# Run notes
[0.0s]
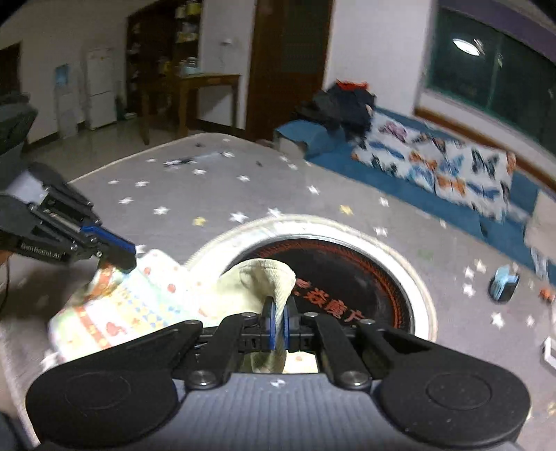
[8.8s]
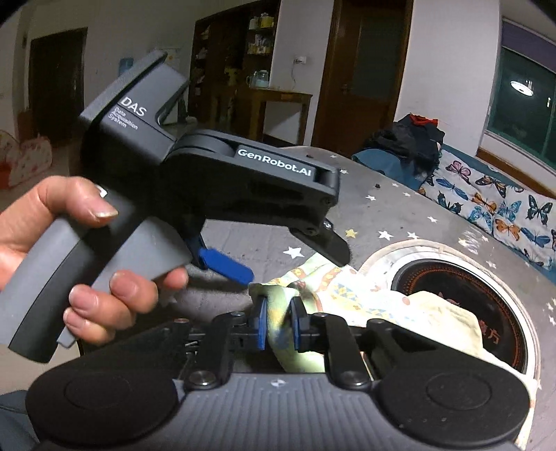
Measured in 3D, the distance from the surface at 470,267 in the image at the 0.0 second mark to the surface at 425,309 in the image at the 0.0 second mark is 16.6 centimetres.
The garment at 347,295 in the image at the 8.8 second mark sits 24.0 centimetres from the camera.
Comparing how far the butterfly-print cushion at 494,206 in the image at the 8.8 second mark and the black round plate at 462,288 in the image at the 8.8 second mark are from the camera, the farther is the butterfly-print cushion.
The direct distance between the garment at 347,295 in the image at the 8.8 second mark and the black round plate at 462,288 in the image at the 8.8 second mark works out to 21.2 centimetres.
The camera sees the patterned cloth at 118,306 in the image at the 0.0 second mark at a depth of 22.1 centimetres.
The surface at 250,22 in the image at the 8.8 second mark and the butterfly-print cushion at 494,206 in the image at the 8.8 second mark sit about 365.2 centimetres from each other.
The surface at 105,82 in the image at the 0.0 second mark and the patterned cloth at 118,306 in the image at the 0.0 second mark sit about 470.3 centimetres from each other.
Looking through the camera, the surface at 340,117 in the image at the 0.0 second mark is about 144.8 centimetres away.
